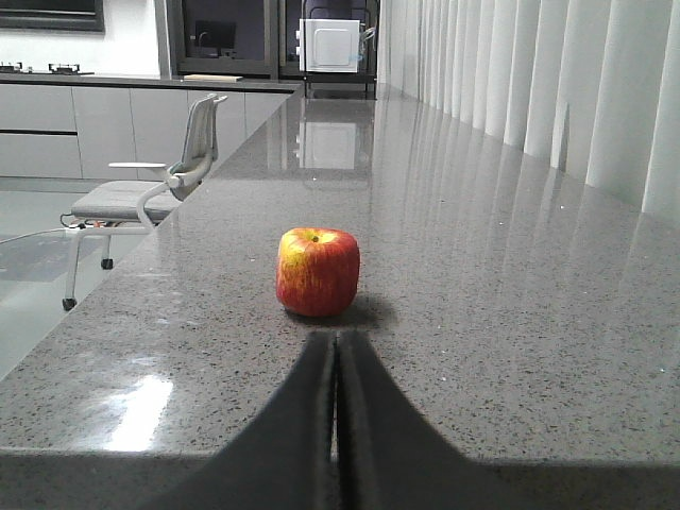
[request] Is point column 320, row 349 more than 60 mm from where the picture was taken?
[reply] Yep.
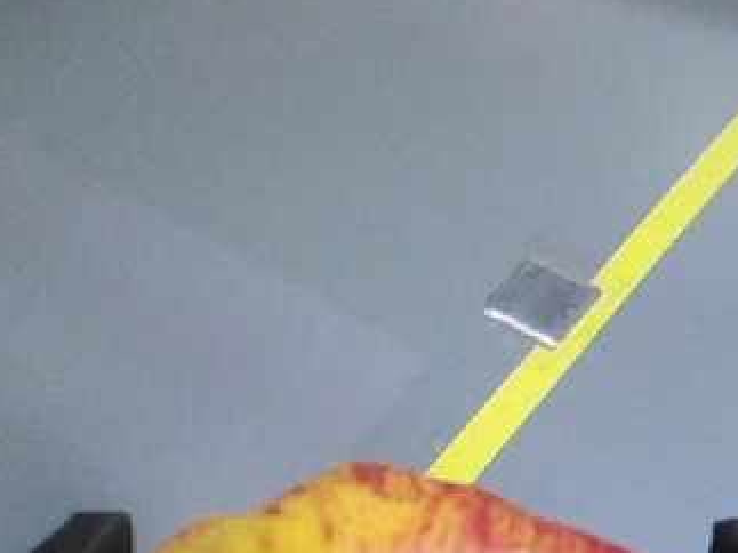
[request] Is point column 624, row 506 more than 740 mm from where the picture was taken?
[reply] Yep.
